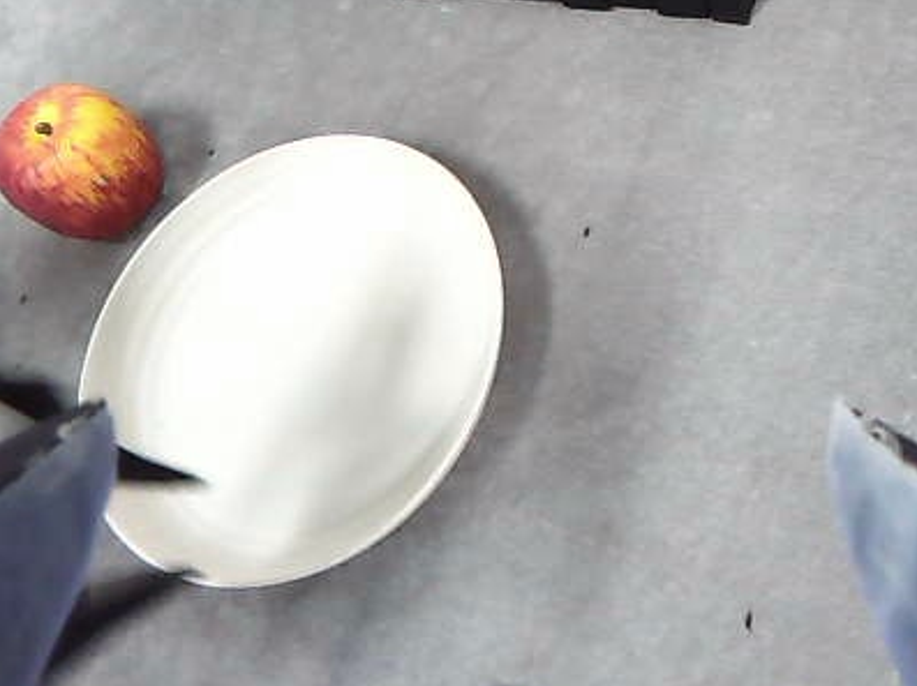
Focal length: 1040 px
**Bucketing x into two bins where bin 0 is the right half, which does the apple fall in, column 1 or column 0?
[A] column 0
[B] column 1**
[B]

**Which half of the photo, left or right, would you crop off to get rid of the apple?
[A] right
[B] left**
[B]

